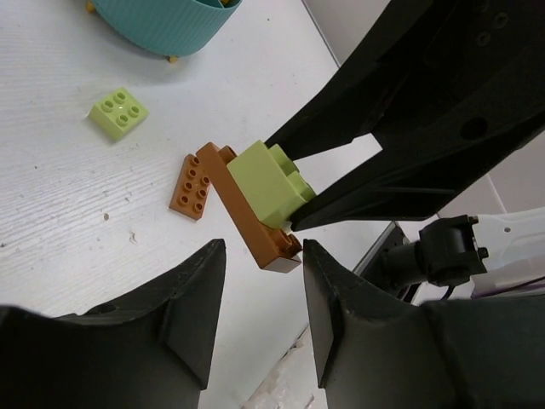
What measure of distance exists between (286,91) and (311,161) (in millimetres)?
120

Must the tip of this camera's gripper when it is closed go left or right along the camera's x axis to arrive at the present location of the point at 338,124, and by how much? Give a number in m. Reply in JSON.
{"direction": "right", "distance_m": 0.038}

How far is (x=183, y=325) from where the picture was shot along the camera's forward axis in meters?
0.08

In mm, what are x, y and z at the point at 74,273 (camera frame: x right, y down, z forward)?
(-150, 48, 247)

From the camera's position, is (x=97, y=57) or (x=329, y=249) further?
(x=329, y=249)

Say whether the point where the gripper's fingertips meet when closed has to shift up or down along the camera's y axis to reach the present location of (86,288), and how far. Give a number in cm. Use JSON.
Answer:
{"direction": "down", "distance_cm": 4.3}

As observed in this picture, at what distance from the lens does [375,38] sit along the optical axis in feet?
0.46

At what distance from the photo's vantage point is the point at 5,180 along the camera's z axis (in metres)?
0.24

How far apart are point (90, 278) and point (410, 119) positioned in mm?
247

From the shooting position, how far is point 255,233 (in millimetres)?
135

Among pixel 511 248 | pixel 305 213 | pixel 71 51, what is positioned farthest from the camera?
pixel 511 248

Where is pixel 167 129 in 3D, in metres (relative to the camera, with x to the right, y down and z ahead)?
(-0.113, -0.084, 0.348)

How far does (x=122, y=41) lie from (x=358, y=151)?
0.43 m

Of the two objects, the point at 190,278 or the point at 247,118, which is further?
the point at 247,118

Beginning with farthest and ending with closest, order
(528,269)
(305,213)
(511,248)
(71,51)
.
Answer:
(528,269)
(511,248)
(71,51)
(305,213)

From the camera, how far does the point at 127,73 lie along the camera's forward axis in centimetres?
33.7

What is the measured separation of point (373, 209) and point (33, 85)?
0.29 meters

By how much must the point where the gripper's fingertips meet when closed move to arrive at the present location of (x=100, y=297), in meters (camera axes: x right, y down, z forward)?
(-0.128, 0.052, 0.104)

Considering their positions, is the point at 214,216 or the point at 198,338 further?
the point at 214,216

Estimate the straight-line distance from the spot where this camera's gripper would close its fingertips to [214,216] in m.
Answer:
0.21

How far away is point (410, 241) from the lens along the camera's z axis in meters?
0.64

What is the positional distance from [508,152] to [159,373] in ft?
0.48

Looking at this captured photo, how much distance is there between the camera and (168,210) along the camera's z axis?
1.042 feet

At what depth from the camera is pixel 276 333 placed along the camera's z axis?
13.93 inches

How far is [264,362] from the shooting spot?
33.2 centimetres

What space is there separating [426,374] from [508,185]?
78.4cm

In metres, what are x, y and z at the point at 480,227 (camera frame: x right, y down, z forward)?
(0.259, 0.022, 0.417)
